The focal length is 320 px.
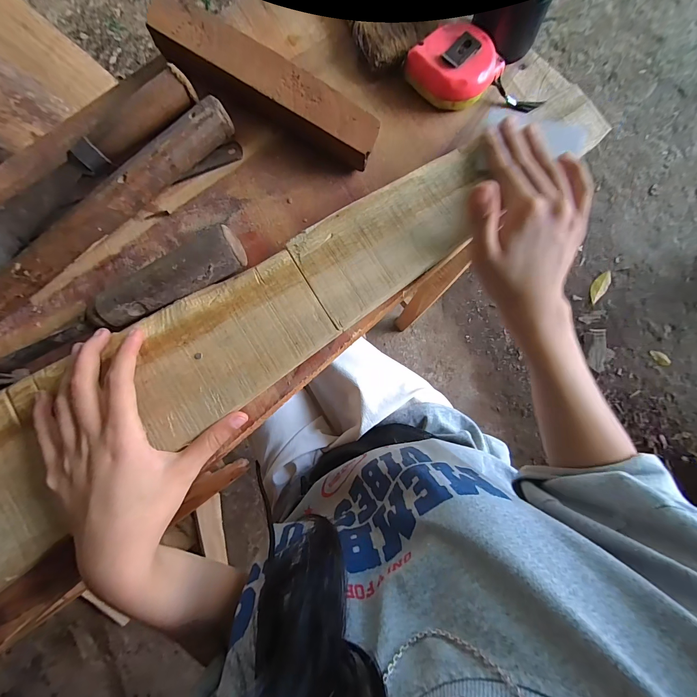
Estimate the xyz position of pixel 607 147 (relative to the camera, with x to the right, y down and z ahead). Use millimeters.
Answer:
(930, -722, 1155)

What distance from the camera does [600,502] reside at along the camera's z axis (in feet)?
0.831

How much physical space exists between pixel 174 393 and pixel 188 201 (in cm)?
17.1

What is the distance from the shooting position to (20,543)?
0.728 feet

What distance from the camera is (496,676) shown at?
15.6 centimetres

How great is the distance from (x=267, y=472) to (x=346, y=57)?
1.688 ft

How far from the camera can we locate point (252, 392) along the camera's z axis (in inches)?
9.52

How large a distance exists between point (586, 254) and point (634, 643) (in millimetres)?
1316

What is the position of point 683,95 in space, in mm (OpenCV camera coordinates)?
(1147, -869, 1106)

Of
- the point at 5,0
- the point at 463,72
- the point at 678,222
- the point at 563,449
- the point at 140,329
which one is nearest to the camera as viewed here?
the point at 140,329

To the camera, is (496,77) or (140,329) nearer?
(140,329)

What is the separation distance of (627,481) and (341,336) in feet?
0.786

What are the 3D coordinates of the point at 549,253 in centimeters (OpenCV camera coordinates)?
(15.0, -7.1, 24.0)

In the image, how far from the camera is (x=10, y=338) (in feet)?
0.885

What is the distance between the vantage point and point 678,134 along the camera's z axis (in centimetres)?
109.9

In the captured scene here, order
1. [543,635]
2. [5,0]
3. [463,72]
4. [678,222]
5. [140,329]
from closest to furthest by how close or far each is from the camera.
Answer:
[543,635]
[140,329]
[463,72]
[5,0]
[678,222]

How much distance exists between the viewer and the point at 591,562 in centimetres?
19.0

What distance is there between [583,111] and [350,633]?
0.432m

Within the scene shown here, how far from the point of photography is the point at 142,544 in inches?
8.08

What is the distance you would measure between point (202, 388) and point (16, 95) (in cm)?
104.5

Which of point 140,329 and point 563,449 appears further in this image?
point 563,449

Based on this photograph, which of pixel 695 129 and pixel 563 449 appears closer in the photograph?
pixel 563 449

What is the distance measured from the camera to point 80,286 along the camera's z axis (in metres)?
0.275
